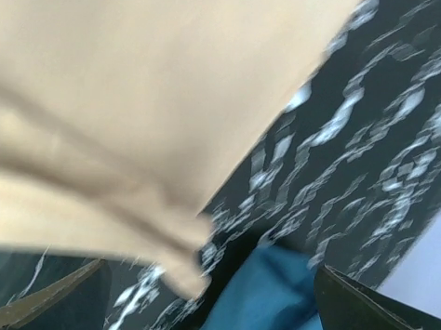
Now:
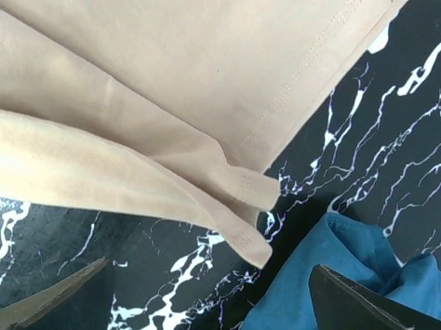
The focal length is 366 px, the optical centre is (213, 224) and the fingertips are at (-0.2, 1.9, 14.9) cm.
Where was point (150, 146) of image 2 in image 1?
[95, 189]
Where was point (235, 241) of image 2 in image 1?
[177, 272]
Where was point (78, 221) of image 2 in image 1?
[25, 259]
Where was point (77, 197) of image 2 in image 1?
[25, 237]
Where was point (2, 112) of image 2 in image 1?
out of view
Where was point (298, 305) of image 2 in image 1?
out of view
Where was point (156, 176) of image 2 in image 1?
[101, 218]
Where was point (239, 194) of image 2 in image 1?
[179, 232]
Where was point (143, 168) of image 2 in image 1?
[88, 212]
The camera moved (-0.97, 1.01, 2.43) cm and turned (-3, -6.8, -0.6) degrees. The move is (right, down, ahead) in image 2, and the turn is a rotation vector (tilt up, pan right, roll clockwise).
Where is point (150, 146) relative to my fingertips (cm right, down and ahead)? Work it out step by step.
Match in image 1: (95, 189)
Lens distortion: small
Corrected for the turn = (95, 189) rotated by (3, 6.8, 0.6) degrees = (141, 170)
Parallax in y = 170 - 146 = 24 px
Pixels from centre = 170 - 224 = -54 px
Depth = (focal length · move down - pixels from centre · move ahead) / parallax = (366 · 1.01 - (-54) · 2.43) / 24 = (369.66 - (-131.22)) / 24 = 500.88 / 24 = 20.9 cm
Right of the camera = (x - centre x) · depth / focal length = (150 - 213) · 20.9 / 366 = -3.6 cm
Down from the camera = (y - centre y) · depth / focal length = (146 - 224) · 20.9 / 366 = -4.5 cm
From the fingertips = (right, down, depth) - fingertips = (-3.6, -4.5, 20.9) - (-0.2, 1.9, 14.9) = (-3.4, -6.4, 6.0) cm
Between the fingers? no
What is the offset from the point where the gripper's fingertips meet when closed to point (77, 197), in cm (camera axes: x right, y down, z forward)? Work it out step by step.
Match in image 1: (25, 237)
Lens distortion: small
Corrected for the turn = (25, 237) rotated by (3, 6.8, 0.6) degrees = (77, 216)
Parallax in y = 216 - 197 = 19 px
Pixels from centre = 216 - 224 = -8 px
Depth = (focal length · move down - pixels from centre · move ahead) / parallax = (366 · 1.01 - (-8) · 2.43) / 19 = (369.66 - (-19.44)) / 19 = 389.1 / 19 = 20.5 cm
Right of the camera = (x - centre x) · depth / focal length = (77 - 213) · 20.5 / 366 = -7.6 cm
Down from the camera = (y - centre y) · depth / focal length = (197 - 224) · 20.5 / 366 = -1.5 cm
From the fingertips = (right, down, depth) - fingertips = (-7.6, -1.5, 20.5) - (-0.2, 1.9, 14.9) = (-7.4, -3.4, 5.6) cm
Between the fingers? no
